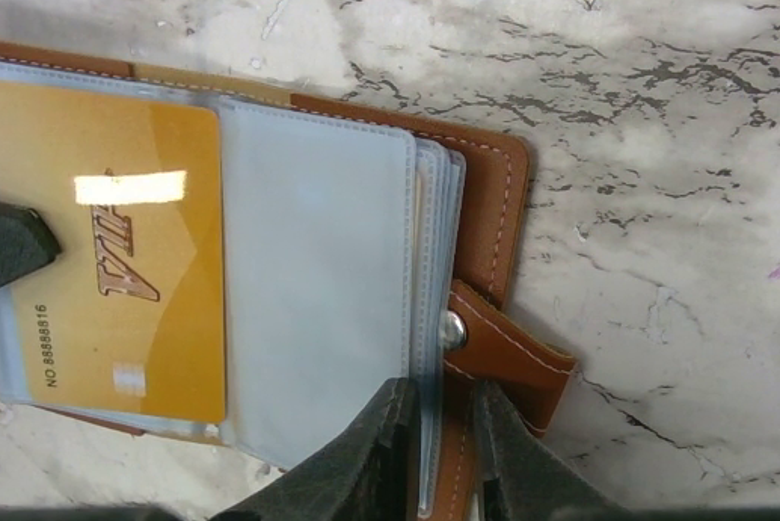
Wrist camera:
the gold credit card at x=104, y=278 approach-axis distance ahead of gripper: 29 mm.
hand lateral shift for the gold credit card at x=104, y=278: 86 mm to the left.
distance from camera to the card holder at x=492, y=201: 136 mm.
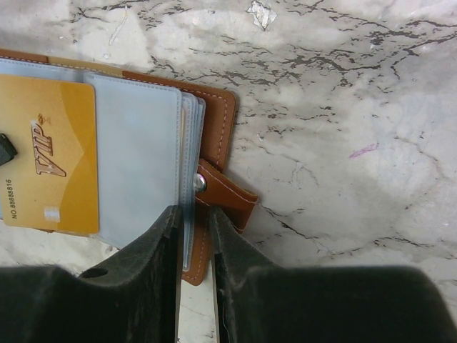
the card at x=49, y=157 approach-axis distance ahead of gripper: 27 mm.
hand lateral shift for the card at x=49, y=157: 76 mm to the left.
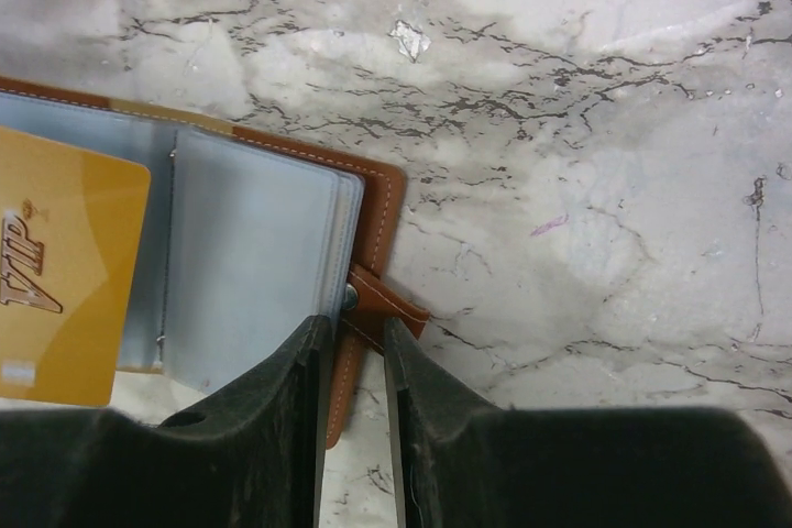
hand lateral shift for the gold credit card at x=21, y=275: 90 mm to the left.
